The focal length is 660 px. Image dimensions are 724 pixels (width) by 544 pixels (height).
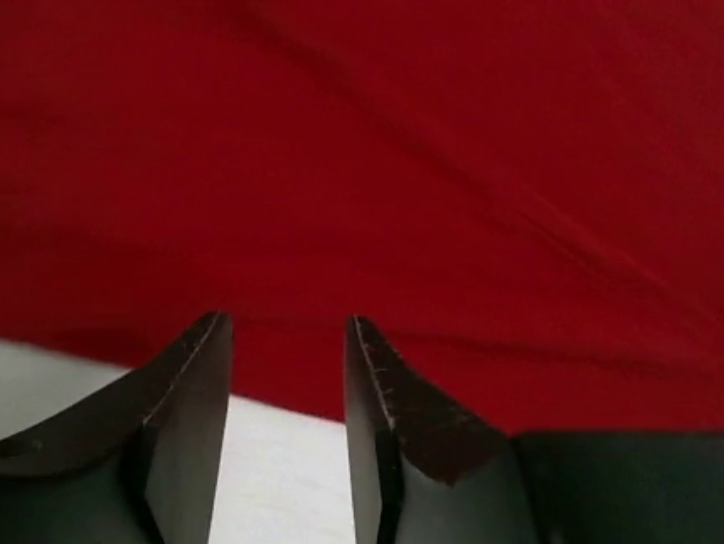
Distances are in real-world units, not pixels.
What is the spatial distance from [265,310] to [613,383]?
19.8 cm

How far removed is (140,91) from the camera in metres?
0.187

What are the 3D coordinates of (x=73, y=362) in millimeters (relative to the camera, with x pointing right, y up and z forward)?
(-85, -27, 189)

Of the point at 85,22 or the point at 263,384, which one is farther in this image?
the point at 263,384

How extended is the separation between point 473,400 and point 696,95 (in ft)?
0.637

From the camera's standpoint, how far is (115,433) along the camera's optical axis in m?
0.078

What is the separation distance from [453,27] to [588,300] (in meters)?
0.142

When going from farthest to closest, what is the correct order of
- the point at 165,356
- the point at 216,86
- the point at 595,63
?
the point at 595,63 → the point at 216,86 → the point at 165,356

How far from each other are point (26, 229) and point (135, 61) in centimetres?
5.7

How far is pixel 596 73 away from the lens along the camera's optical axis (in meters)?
0.295

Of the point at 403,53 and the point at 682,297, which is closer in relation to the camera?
the point at 403,53

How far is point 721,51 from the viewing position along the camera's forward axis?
34.6 centimetres

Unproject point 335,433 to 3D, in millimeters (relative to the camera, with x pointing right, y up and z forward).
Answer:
(-10, -60, 248)

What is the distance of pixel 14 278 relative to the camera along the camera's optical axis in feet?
0.579

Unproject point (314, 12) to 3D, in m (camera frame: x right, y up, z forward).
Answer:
(-0.016, 0.085, 0.214)

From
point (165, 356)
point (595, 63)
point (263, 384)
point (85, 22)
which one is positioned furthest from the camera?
point (595, 63)

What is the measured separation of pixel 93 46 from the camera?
178 millimetres

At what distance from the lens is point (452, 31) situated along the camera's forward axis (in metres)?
0.247

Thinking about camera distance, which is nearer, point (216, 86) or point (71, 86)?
point (71, 86)

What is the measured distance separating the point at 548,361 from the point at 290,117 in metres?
0.166

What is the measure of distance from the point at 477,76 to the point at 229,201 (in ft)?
0.369

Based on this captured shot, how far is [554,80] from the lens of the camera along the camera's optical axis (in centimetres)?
28.2

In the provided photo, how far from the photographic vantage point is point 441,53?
24.6 centimetres
